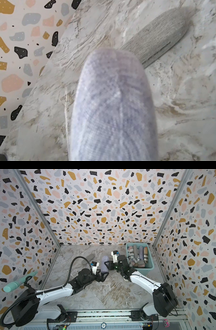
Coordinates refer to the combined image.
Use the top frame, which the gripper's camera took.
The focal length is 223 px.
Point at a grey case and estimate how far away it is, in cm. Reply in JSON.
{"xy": [158, 35], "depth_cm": 37.2}
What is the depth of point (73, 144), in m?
0.065
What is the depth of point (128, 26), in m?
0.492
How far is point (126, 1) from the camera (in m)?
0.540
